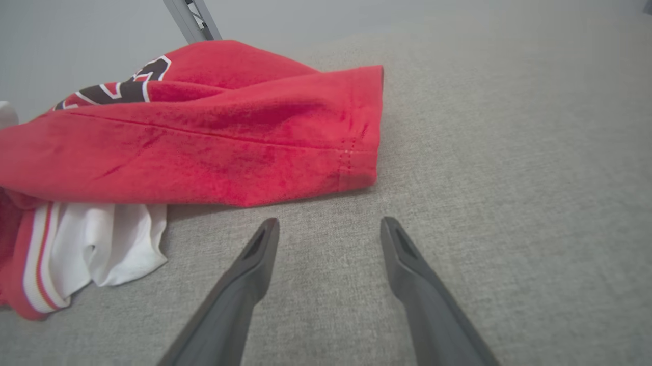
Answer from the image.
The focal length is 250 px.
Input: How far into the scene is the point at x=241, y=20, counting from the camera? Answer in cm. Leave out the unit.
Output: 51.0
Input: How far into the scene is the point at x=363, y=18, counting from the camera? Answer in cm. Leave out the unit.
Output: 50.8
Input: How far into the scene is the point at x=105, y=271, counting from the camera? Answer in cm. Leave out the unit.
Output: 11.8
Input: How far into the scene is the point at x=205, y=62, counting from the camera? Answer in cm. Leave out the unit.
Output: 15.3
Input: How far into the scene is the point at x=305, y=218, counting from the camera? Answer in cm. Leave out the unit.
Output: 12.1
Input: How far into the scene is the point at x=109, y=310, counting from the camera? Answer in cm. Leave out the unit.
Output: 11.6
